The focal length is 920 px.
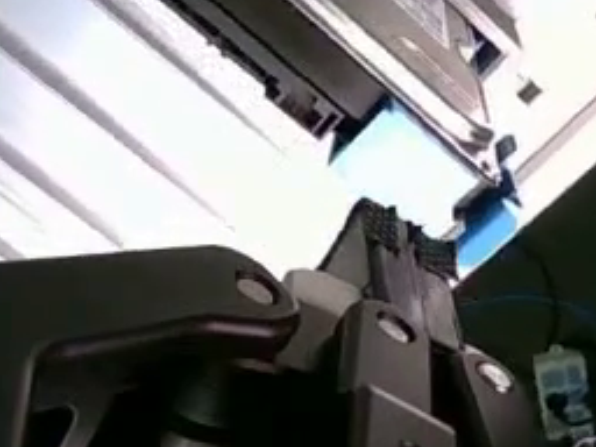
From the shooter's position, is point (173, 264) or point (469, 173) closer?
point (173, 264)

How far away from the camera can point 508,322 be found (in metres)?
1.34

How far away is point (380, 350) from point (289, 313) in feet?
0.04

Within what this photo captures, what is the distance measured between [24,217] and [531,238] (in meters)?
0.99

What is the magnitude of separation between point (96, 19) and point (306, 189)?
10.3 cm

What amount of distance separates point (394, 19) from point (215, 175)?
0.17 m

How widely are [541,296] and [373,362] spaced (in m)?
1.26

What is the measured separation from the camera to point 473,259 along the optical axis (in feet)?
0.66

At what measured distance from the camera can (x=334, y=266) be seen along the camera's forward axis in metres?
0.16

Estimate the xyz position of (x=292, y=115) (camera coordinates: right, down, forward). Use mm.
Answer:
(-1, -23, 203)

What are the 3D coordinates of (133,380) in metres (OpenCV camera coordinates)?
(-0.018, 0.017, 0.099)

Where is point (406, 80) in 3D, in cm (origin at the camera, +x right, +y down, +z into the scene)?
(2.3, -3.0, 20.2)

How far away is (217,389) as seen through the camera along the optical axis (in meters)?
0.11

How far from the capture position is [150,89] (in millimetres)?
369

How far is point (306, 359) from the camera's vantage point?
0.374 ft

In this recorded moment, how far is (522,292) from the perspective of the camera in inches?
51.94

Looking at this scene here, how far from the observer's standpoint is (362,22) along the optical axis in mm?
203

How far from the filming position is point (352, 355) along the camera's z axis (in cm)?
11.0
